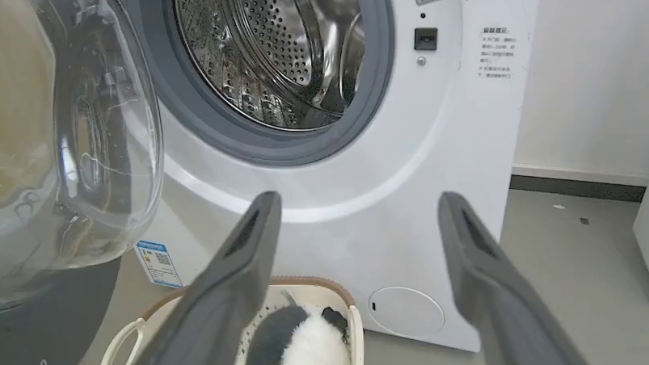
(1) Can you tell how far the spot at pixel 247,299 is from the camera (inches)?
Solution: 3.4 inches
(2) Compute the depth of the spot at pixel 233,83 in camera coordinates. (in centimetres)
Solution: 70.0 centimetres
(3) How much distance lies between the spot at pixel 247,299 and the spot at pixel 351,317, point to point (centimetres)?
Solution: 46.2 centimetres
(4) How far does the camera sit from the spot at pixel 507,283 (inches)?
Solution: 3.1 inches
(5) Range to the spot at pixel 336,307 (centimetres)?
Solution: 54.9 centimetres
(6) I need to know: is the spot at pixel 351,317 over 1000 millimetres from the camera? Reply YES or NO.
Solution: NO
